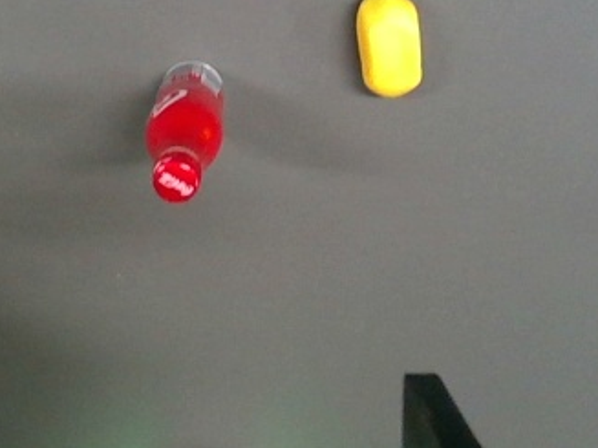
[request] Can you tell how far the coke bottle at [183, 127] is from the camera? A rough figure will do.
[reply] 45 cm.
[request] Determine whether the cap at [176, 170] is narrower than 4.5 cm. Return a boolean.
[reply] true
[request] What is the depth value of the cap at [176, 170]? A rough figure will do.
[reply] Looks like 40 cm.
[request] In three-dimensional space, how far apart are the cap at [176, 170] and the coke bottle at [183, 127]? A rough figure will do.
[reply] Somewhere around 5 cm.
